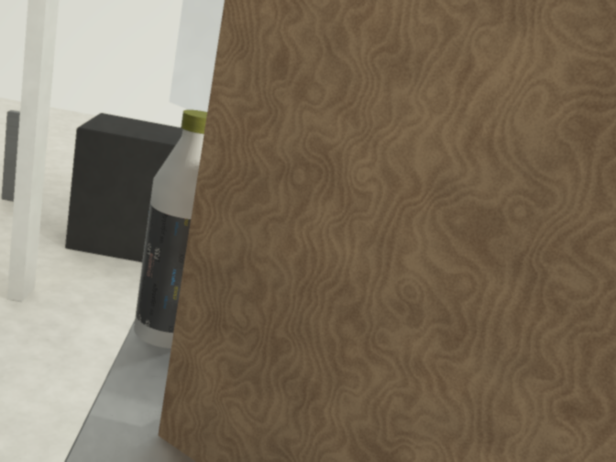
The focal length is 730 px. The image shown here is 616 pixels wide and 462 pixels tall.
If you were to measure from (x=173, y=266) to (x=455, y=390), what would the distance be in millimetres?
298

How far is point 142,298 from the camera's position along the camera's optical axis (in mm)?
622

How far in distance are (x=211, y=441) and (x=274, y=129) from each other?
0.690 ft

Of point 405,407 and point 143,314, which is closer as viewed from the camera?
point 405,407

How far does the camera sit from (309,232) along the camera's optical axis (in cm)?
40.8

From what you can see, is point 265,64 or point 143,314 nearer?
point 265,64

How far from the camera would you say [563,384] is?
34.1 cm

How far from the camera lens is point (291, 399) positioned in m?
0.434

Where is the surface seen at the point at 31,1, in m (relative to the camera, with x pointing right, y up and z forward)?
(-0.746, 0.620, 1.952)

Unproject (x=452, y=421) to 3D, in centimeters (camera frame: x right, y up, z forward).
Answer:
(7.3, -9.6, 37.6)

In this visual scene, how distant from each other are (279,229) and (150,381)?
21.9 cm

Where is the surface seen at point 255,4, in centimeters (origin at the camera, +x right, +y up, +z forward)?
(-2.9, 12.5, 40.5)

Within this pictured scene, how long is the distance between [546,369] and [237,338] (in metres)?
0.187

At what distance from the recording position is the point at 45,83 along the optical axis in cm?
207.1

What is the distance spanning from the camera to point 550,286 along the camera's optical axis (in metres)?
0.337

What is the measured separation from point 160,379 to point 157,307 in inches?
2.62

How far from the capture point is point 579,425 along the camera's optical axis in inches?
13.37

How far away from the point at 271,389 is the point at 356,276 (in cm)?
9.7

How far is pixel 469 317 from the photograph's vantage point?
14.25 inches

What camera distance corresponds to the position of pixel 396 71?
1.194 feet
